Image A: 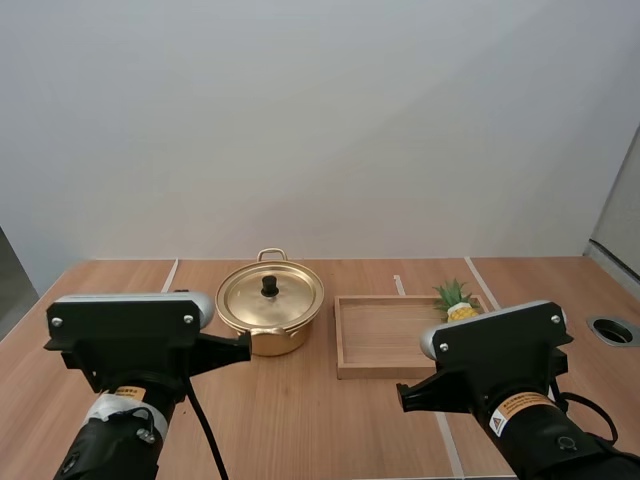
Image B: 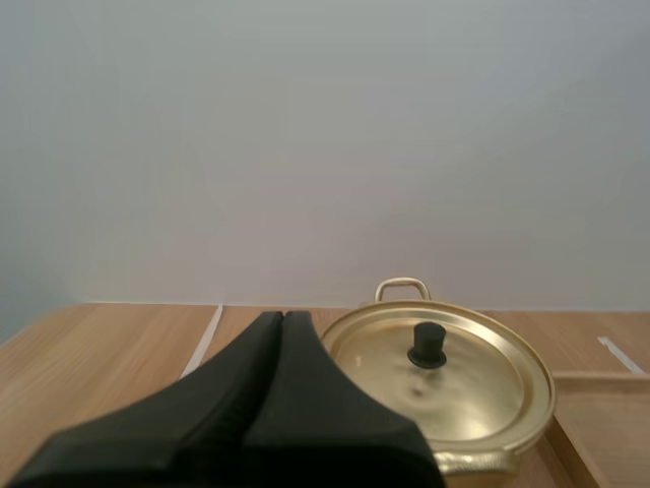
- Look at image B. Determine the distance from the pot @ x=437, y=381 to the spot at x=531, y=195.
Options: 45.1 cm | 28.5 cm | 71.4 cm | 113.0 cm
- 28.5 cm
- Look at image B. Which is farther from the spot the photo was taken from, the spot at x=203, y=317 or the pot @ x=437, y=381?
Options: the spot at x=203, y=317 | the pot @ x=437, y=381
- the spot at x=203, y=317
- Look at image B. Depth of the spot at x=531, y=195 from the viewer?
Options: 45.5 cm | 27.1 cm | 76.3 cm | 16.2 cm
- 45.5 cm
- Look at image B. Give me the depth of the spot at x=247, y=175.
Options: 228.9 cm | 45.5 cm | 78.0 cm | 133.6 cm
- 45.5 cm
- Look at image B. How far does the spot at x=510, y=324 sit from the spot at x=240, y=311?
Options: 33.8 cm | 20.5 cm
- 33.8 cm
